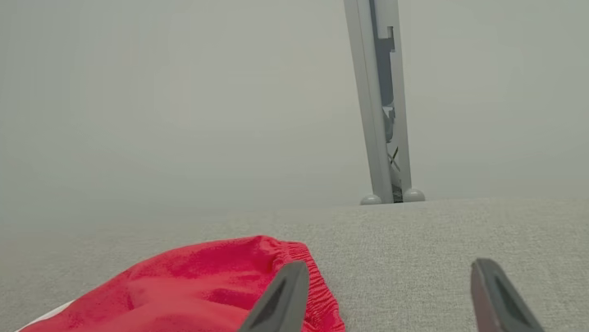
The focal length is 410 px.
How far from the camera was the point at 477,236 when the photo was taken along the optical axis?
310 millimetres

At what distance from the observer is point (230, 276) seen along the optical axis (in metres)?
0.288

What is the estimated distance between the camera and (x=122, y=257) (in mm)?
400

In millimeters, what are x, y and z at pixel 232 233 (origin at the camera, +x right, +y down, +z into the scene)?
(-59, 66, 401)

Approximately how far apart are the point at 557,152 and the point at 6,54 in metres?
0.911

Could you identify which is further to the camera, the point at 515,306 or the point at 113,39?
the point at 113,39

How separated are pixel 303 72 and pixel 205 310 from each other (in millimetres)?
523

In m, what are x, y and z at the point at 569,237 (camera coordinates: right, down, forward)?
(0.216, 0.053, 0.280)

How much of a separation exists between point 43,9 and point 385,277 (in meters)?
0.699

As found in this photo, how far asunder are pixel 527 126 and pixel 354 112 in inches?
11.16

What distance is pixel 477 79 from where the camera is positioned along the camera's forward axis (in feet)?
2.016

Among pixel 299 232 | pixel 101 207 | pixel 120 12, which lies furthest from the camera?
pixel 101 207

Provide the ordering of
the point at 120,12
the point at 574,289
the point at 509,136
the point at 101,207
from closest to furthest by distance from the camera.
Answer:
the point at 574,289 < the point at 509,136 < the point at 120,12 < the point at 101,207

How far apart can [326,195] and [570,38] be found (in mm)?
463

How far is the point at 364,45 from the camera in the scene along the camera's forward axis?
0.645m

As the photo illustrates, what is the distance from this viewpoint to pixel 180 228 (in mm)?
445

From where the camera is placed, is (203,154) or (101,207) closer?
(203,154)

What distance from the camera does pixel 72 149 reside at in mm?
819

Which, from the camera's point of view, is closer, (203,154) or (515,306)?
(515,306)

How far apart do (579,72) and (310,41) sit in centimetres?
41.2

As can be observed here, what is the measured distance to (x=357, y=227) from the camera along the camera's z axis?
1.205ft

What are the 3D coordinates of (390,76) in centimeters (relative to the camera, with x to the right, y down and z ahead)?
(15.1, -14.1, 65.7)

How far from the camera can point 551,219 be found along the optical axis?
0.311 m
